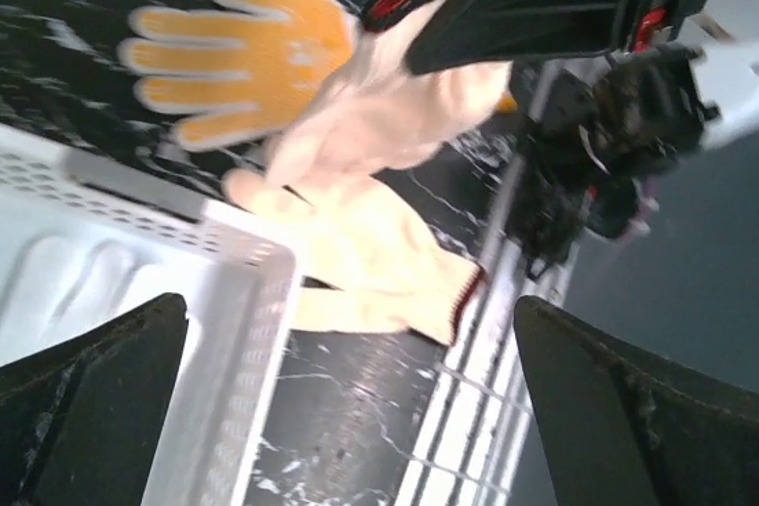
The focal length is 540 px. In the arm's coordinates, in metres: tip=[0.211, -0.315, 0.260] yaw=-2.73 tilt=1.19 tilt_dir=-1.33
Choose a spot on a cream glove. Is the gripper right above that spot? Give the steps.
Cream glove: at (372, 248)
Going straight down, the gripper lands at: (215, 359)
Gap right in the image ≈ 0.112 m
Gap up in the image ≈ 0.087 m
Image right, in the arm's axes = (cos(yaw), sin(yaw)) = (cos(-2.73), sin(-2.73)) = (-0.916, -0.400)
Image up, in the arm's axes = (-sin(yaw), cos(yaw)) = (0.400, -0.916)
Move = gap right * image right + gap up * image up = 0.112 * (-0.916, -0.400) + 0.087 * (0.400, -0.916) = (-0.068, -0.124) m
Target = tip + move = (0.211, -0.315) + (-0.068, -0.124) = (0.143, -0.439) m
Distance to move = sqrt((-0.068)^2 + (-0.124)^2) = 0.141 m
Lined up (within 0.02 m)? 0.141 >= 0.02, so no
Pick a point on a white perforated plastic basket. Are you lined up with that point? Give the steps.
White perforated plastic basket: at (48, 237)
Going straight down, the gripper lands at: (215, 359)
Gap right in the image ≈ -0.111 m
Gap up in the image ≈ 0.071 m
Image right, in the arm's axes = (cos(yaw), sin(yaw)) = (cos(-2.73), sin(-2.73)) = (-0.916, -0.400)
Image up, in the arm's axes = (-sin(yaw), cos(yaw)) = (0.400, -0.916)
Move = gap right * image right + gap up * image up = -0.111 * (-0.916, -0.400) + 0.071 * (0.400, -0.916) = (0.130, -0.021) m
Target = tip + move = (0.211, -0.315) + (0.130, -0.021) = (0.341, -0.336) m
Distance to move = sqrt(0.130^2 + (-0.021)^2) = 0.132 m
Lined up (within 0.02 m)? 0.132 >= 0.02, so no
